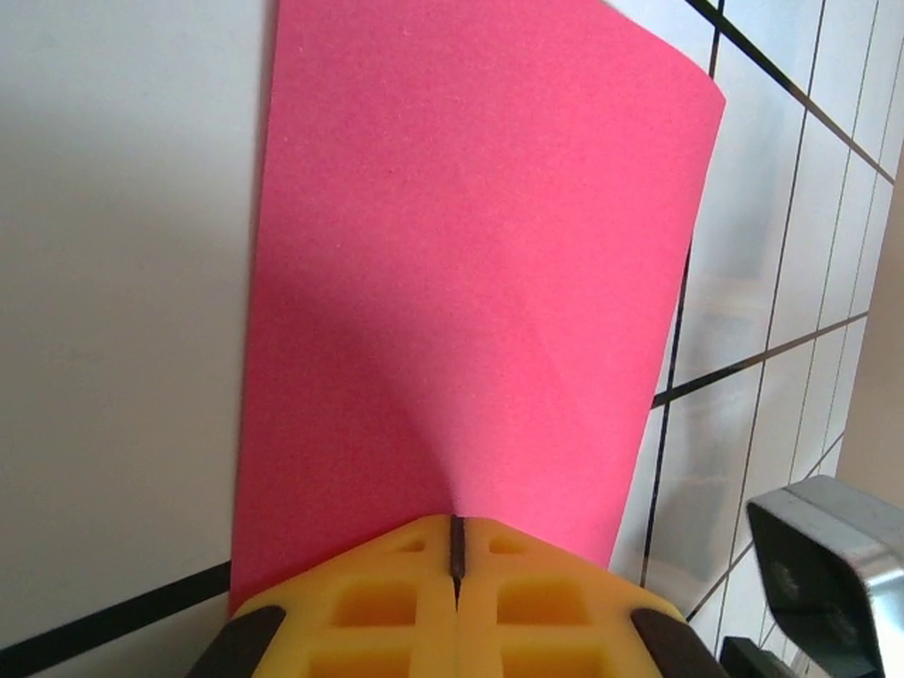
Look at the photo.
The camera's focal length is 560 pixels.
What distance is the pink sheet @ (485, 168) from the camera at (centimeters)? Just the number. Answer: 8.5
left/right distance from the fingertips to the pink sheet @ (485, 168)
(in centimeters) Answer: right: 0.4
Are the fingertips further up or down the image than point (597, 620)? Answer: up
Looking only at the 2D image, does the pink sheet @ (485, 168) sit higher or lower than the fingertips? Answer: higher
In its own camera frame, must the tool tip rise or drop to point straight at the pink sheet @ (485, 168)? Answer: up
